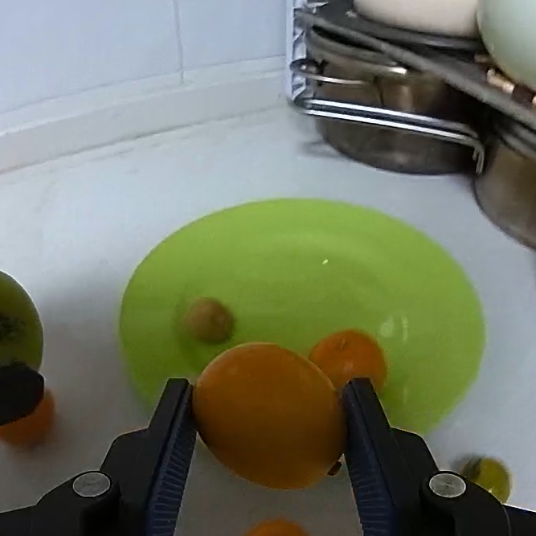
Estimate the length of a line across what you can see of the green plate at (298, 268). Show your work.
Real size ≈ 22.2 cm
Edges: (125, 290), (484, 327)
Size in pixels = √((484 - 125)² + (327 - 290)²) = 361 px
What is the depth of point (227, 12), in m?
0.494
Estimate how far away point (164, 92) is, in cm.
51.1
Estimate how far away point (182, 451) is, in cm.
9.6
